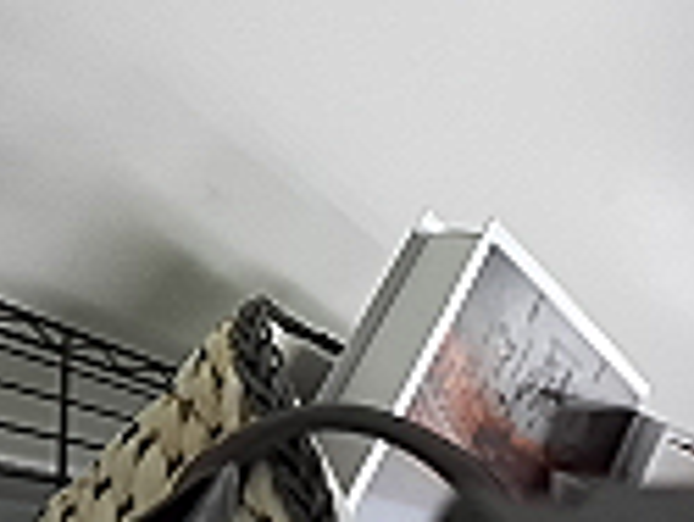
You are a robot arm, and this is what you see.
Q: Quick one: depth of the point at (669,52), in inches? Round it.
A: 22 in.
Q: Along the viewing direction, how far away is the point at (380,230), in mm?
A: 516 mm.
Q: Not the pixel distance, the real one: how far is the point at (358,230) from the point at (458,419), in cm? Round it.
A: 30 cm.
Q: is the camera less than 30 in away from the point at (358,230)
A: Yes.
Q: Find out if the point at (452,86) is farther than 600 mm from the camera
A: No.
